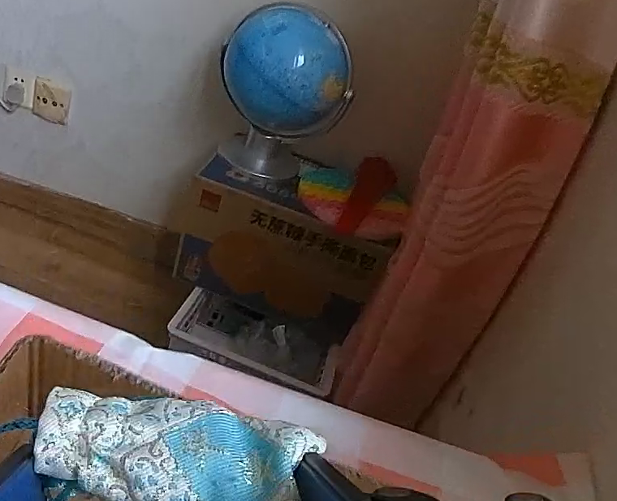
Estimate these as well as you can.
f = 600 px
How much distance separates the camera from the point at x=567, y=340 in m? Answer: Approximately 0.550 meters.
How much further away from here is the point at x=472, y=402 than the point at x=429, y=468 in m? Answer: Approximately 0.379 meters.
The point at x=54, y=412 or the point at x=254, y=256, farther from camera? Answer: The point at x=254, y=256.
what is distance of the point at x=119, y=260 to the camera
(in m) Answer: Approximately 1.288 meters.
Camera-to-point at x=443, y=432 range in m? Answer: Approximately 0.783 meters.
I'm wondering how far the point at x=443, y=432 is from the point at x=254, y=256. (in m) Answer: Approximately 0.413 meters.
Say how far the point at x=54, y=412 is from the point at x=429, y=468. (in m) Answer: Approximately 0.285 meters.
